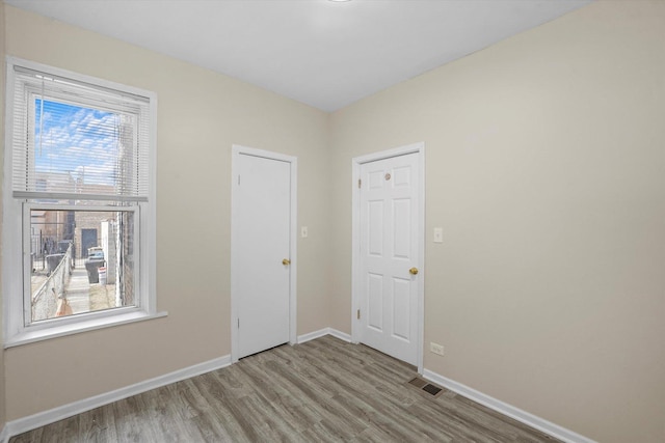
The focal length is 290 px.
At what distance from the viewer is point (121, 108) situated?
2.29m

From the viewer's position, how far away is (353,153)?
3.32 meters

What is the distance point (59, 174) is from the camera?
2.04 m

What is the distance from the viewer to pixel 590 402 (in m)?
1.78

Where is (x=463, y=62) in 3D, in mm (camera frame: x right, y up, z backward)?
(1079, 1305, -2375)

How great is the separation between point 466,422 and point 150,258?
2647 mm

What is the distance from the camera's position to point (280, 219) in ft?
10.5

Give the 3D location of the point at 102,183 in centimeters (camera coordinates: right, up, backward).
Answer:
(-175, 29, -220)

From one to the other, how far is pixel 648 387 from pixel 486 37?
7.94 ft

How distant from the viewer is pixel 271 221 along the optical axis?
3.12 m

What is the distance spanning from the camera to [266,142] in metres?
3.06

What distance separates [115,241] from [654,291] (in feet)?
11.8

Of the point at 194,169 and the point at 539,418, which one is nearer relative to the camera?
the point at 539,418

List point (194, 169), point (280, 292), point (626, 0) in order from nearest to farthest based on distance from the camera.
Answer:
point (626, 0)
point (194, 169)
point (280, 292)

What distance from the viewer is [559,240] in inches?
75.0

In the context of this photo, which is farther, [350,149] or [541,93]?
[350,149]

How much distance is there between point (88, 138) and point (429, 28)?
2.62 meters

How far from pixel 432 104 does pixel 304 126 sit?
4.80 ft

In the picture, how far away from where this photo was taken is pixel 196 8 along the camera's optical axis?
1.89 m

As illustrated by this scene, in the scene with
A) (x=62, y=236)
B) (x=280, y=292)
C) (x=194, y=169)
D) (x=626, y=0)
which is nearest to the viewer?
(x=626, y=0)

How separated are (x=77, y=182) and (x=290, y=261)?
1954 millimetres

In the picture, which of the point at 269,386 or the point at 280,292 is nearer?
the point at 269,386

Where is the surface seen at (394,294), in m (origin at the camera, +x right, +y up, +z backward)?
(0.63, -0.74, -2.94)
